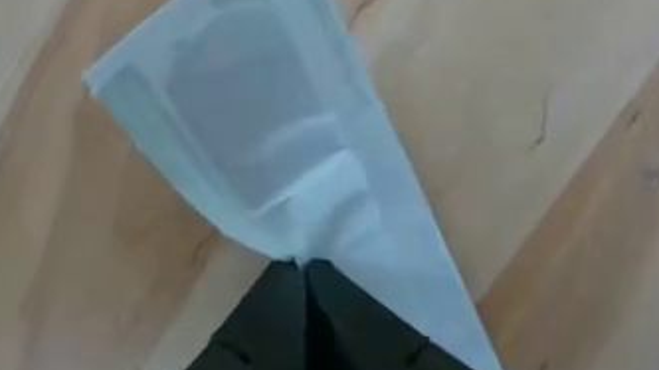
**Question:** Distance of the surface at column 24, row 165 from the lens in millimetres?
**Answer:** 72

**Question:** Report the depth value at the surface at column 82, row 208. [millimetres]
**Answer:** 74

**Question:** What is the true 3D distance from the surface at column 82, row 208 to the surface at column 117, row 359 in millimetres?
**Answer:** 21

